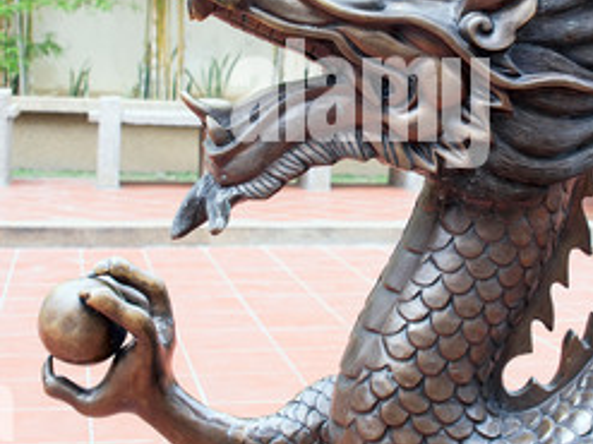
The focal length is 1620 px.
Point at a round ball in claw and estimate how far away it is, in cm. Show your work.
Pixel: (78, 325)
Edges: (54, 289), (102, 361)
Span in the image = sqrt((102 - 54)**2 + (361 - 289)**2) = 87 px
Actual span ~ 10.5 cm
Distance = focal length * actual span / span in the image = 1620 * 10.5 / 87 = 195.5 cm
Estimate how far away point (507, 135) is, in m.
1.88
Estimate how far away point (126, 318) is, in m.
1.96
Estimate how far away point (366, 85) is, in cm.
187.3
